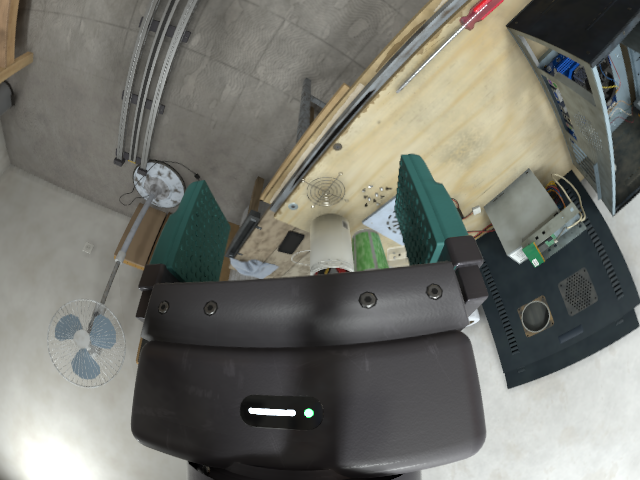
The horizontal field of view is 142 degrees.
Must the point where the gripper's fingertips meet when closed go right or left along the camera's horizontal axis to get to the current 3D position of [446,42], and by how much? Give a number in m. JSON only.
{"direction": "right", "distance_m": 0.181}

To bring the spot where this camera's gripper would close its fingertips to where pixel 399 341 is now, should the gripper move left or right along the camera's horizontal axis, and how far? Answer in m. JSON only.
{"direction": "right", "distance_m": 0.027}

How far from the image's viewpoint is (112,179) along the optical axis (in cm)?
145.7

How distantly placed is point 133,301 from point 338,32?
209.0cm

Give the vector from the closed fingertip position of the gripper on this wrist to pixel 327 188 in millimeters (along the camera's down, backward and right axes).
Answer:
(-75, -360, 22)

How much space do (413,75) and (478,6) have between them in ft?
0.50

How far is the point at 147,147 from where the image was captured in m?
1.26

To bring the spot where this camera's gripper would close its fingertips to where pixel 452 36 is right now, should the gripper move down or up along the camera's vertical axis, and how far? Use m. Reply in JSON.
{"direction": "up", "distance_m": 0.254}

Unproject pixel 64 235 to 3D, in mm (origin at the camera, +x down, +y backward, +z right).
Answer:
(-36, -1320, -2017)

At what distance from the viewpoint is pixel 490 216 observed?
0.50 m

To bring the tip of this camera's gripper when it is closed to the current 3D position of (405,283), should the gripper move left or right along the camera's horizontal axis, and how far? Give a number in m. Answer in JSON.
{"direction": "right", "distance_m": 0.030}

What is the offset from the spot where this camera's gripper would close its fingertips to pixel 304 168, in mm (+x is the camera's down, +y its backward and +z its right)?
(-113, -351, -22)

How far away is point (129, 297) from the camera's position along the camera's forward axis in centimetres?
149.9

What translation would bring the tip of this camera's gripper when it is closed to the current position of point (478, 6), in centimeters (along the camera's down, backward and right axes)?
(-28.6, -6.4, 21.9)

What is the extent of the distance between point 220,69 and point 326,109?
0.99m

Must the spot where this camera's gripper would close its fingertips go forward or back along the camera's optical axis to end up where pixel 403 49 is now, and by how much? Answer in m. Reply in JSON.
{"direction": "forward", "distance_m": 0.159}

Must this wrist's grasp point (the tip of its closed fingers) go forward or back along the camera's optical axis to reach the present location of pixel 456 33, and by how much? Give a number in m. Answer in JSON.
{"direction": "forward", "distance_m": 0.107}

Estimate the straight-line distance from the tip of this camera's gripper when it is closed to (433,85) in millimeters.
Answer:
335

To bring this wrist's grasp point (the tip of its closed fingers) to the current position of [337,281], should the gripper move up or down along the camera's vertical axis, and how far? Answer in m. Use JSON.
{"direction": "down", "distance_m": 0.035}

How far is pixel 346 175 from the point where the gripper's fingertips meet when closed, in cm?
35.3
